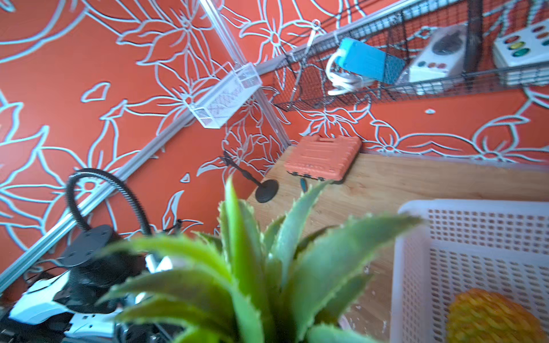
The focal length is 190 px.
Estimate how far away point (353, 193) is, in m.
0.626
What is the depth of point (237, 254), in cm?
6.8
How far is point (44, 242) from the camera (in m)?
0.542
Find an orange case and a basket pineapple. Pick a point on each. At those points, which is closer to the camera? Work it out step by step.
Orange case: at (321, 159), depth: about 73.4 cm
Basket pineapple: at (269, 287), depth: about 6.9 cm
Comparison: 6.9 < 73.4
Closer to the camera: basket pineapple
